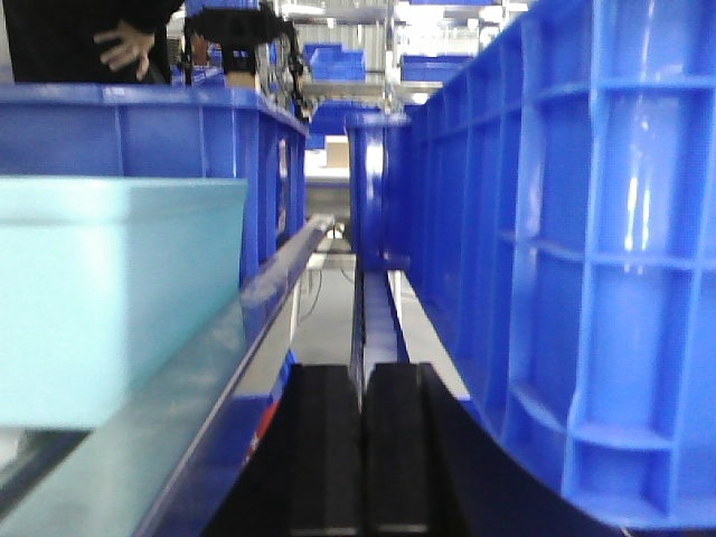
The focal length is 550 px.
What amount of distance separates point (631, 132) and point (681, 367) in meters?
0.07

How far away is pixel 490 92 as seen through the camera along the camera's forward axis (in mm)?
256

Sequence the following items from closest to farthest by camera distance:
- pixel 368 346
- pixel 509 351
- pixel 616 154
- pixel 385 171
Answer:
pixel 616 154 < pixel 509 351 < pixel 368 346 < pixel 385 171

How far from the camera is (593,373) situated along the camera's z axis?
0.18m

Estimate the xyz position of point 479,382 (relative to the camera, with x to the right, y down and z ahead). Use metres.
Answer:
(0.061, 0.066, 0.277)

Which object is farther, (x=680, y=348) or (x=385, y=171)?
(x=385, y=171)

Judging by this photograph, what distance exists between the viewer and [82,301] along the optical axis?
0.22m

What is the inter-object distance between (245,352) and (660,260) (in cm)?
19.5

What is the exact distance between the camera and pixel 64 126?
0.44m

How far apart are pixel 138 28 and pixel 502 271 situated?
4.085 feet

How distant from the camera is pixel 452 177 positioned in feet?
1.17

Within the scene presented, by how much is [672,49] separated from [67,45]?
4.296 ft

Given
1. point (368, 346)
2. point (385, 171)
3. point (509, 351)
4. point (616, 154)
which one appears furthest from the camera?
point (385, 171)

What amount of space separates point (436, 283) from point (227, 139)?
0.666 feet

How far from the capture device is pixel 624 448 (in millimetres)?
169

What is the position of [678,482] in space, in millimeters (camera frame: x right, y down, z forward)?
(102, 74, 177)

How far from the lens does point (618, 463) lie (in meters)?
0.18

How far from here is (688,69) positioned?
15.1 centimetres

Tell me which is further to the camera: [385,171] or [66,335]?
[385,171]

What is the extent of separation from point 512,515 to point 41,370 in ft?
0.70

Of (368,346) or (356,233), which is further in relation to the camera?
(356,233)

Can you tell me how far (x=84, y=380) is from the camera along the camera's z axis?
8.94 inches

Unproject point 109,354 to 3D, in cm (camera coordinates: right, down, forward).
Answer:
(-10.1, 4.2, 22.6)
